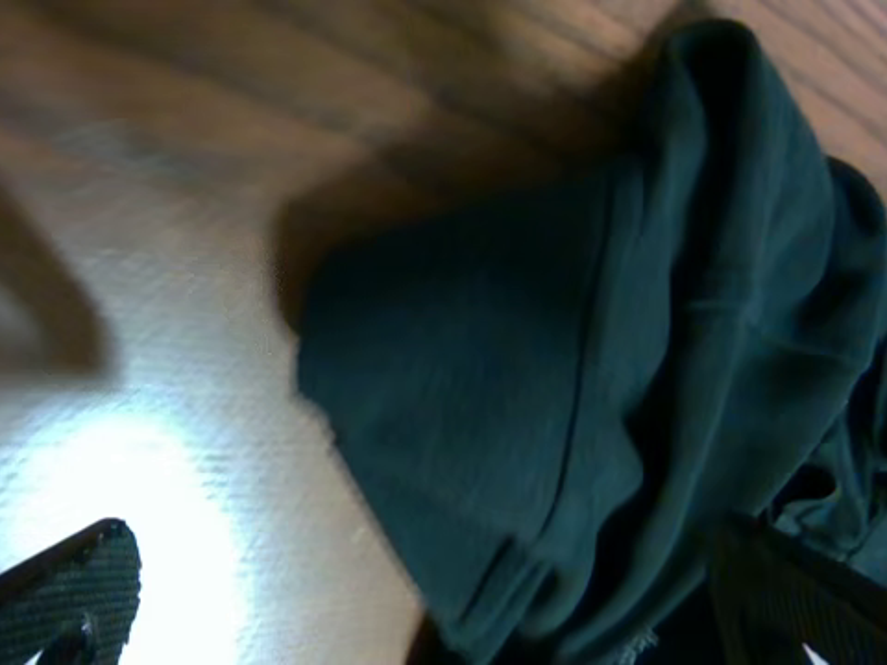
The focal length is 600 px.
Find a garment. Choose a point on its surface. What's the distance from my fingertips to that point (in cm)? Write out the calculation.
Where the fingertips would meet: pixel (405, 545), depth: about 9.5 cm
Garment: pixel (588, 348), depth: about 12.0 cm
Forward = object depth - fingertip depth = 12.0 - 9.5 = 2.5 cm
Right of the fingertips: about 3.6 cm
Down from the fingertips: about -3.1 cm
Straight-line distance = sqrt(forward^2 + right^2 + down^2) = sqrt(2.5^2 + 3.6^2 + (-3.1)^2) = 5.4 cm
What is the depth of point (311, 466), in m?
0.145
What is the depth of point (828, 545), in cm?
22.3
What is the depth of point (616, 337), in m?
0.126
